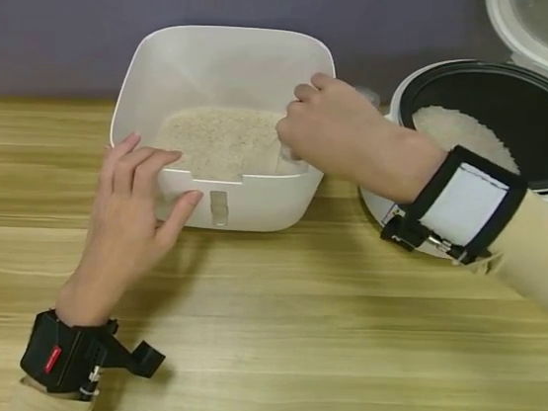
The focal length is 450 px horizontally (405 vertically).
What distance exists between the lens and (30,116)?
63.0cm

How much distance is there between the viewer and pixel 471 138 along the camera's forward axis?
537mm

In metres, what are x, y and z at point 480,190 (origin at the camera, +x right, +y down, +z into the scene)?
(0.129, -0.012, 0.294)

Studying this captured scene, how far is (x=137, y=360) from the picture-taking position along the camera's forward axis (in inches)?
15.91

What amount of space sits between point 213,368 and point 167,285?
112mm

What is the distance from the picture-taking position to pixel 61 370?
372 millimetres

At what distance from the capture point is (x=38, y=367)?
36.6cm

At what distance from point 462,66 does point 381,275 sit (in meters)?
0.275

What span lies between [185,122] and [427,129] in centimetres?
30.7

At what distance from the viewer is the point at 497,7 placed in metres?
0.462

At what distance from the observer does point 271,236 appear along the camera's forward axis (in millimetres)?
565

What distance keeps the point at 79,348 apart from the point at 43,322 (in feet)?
0.142

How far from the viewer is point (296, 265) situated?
551 mm

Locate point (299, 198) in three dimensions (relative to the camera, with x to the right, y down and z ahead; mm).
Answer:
(26, -10, 475)

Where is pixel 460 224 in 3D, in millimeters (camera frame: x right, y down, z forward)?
(115, 12, 294)

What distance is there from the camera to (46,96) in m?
0.661
